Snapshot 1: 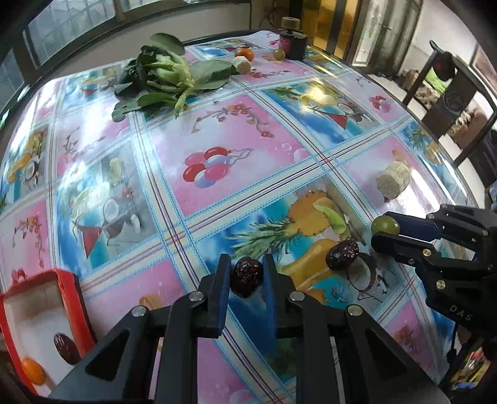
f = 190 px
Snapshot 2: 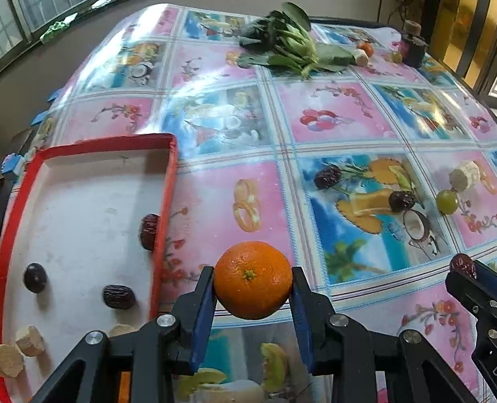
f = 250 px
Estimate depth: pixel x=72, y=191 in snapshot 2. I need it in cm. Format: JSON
{"answer_cm": 23}
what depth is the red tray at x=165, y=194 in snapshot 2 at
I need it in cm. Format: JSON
{"answer_cm": 19}
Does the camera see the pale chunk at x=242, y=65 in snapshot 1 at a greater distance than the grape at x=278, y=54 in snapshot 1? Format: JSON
{"answer": false}
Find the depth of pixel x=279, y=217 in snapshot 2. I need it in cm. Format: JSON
{"answer_cm": 21}
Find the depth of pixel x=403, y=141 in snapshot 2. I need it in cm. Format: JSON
{"answer_cm": 25}
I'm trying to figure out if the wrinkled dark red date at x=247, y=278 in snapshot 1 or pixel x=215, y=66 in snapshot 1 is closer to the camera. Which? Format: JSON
{"answer": "wrinkled dark red date at x=247, y=278 in snapshot 1"}
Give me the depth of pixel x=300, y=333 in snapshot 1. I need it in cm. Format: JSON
{"answer_cm": 6}
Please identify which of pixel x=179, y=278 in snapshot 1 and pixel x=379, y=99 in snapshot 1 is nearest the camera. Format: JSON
{"answer": "pixel x=179, y=278 in snapshot 1"}
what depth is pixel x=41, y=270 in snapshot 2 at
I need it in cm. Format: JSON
{"answer_cm": 17}
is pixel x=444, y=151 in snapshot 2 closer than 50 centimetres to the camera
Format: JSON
{"answer": true}
